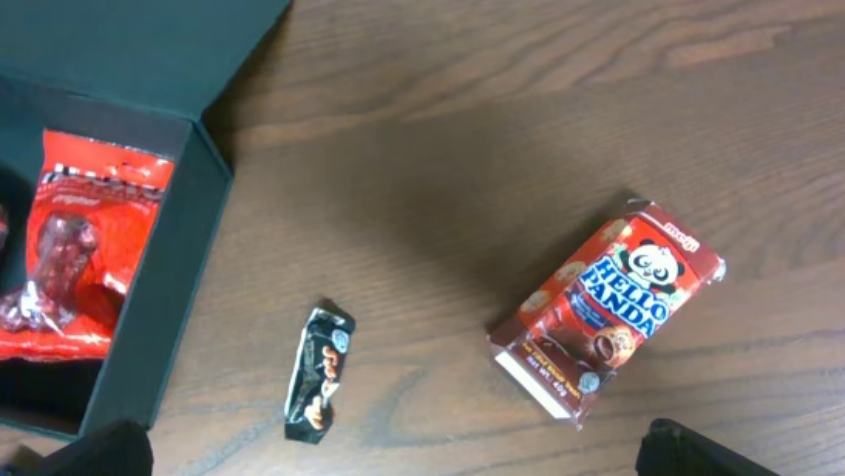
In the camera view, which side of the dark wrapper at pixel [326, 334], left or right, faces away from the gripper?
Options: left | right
left
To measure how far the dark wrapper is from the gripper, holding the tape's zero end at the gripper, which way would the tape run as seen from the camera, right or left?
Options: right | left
left
